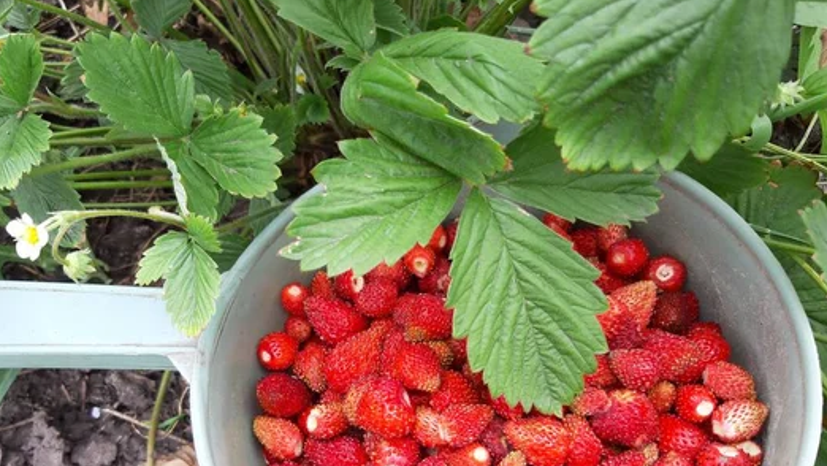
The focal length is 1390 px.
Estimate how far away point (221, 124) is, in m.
0.32
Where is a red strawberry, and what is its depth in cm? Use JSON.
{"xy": [452, 425], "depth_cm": 33.6}
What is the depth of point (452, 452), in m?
0.34
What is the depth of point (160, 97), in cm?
31.7
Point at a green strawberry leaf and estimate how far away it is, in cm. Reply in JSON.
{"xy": [523, 305], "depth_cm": 31.3}
